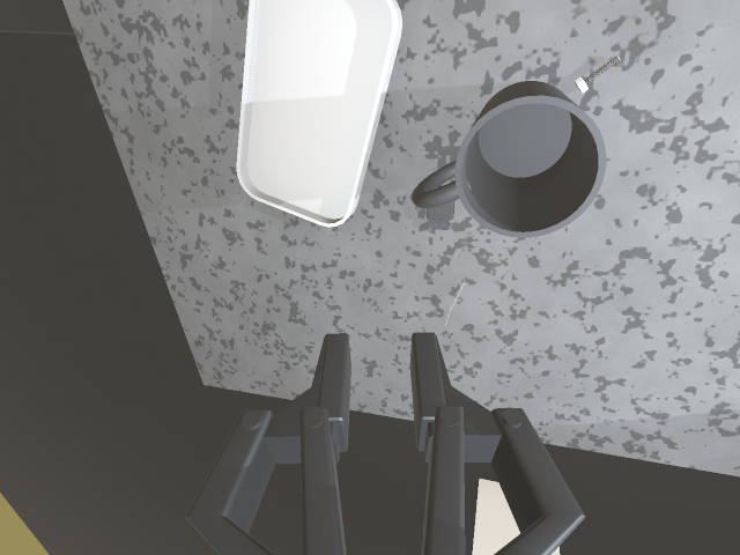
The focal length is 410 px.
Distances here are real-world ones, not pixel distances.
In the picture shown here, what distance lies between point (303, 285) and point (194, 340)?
18.5cm

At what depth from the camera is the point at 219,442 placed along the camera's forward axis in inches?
91.42

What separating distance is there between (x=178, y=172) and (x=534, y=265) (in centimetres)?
32.8

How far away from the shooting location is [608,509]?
165.9 cm

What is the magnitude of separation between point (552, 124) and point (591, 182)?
0.330 feet

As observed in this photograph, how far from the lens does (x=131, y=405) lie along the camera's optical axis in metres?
2.429

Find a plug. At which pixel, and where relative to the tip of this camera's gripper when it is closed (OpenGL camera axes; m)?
(441, 215), offset (0.052, 0.071, -0.189)

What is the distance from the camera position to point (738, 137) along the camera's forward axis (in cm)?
24.5

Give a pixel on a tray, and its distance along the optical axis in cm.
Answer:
(313, 102), 31.0 cm

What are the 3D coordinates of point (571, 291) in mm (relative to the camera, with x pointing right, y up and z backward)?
(159, -11, -320)

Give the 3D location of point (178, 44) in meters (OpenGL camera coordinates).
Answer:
(-0.153, 0.186, -0.324)

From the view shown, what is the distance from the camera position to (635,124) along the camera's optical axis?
257mm

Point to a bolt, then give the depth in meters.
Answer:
[593, 75], 0.247 meters

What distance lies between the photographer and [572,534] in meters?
1.791

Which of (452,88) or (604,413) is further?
(604,413)

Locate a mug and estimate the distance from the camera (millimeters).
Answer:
[523,163], 284 millimeters

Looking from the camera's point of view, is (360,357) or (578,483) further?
(578,483)

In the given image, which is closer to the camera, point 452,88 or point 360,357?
point 452,88

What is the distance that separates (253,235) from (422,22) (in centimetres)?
22.9

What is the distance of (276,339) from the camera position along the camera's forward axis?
0.446 m

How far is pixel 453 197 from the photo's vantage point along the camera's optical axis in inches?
8.60
